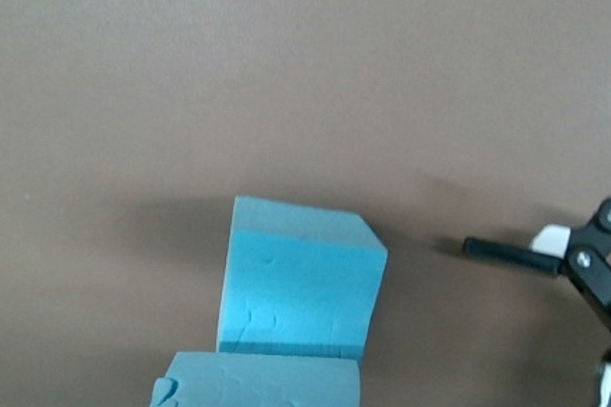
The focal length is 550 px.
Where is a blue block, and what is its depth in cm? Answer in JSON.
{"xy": [304, 272], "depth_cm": 18.8}
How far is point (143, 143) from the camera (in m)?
0.240
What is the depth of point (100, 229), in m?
0.250
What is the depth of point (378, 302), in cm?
27.3
